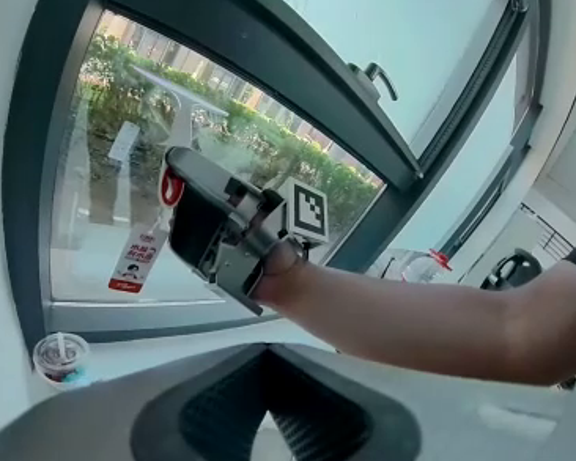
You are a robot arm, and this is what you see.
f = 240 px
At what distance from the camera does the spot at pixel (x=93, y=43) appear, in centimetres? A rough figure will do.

Around 20 centimetres

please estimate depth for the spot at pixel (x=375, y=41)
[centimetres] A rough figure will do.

Around 40 centimetres

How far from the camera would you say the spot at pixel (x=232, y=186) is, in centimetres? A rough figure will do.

Around 23 centimetres

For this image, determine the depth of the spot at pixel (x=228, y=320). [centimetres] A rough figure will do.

Around 67 centimetres

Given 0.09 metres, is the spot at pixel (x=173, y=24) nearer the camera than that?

No

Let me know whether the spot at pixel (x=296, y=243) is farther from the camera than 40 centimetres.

No

